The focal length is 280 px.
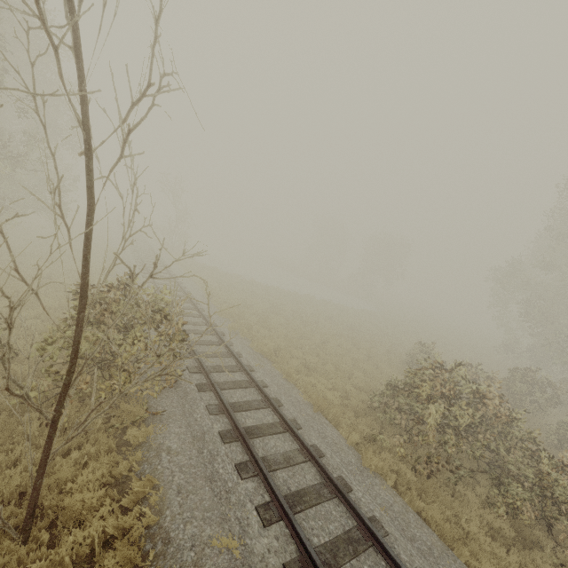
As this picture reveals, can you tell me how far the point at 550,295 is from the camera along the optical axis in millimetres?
22844

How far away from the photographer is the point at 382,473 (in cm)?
802

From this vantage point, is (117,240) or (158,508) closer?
(158,508)

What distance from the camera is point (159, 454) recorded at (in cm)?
627

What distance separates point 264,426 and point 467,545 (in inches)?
222

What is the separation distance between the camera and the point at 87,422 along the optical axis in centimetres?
419

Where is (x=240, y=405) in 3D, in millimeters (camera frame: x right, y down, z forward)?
(-1285, 3616, 8477)

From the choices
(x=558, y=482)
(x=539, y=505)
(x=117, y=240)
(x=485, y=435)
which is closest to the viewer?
(x=558, y=482)

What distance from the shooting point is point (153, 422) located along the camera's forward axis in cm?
708

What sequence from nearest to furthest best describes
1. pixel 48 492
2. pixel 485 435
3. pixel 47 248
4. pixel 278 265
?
pixel 48 492 → pixel 485 435 → pixel 47 248 → pixel 278 265

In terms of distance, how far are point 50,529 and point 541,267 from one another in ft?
96.4

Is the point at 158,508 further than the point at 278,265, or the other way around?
the point at 278,265

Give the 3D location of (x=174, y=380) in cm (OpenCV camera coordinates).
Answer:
(-345, 303, 894)

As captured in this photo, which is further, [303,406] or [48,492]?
[303,406]

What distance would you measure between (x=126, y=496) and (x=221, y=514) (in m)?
1.83

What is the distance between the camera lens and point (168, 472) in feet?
19.4

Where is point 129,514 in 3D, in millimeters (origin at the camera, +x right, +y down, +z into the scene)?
(-2771, 4121, 5082)

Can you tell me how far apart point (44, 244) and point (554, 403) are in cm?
3143

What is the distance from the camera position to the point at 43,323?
10.3 m

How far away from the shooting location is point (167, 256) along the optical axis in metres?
27.6
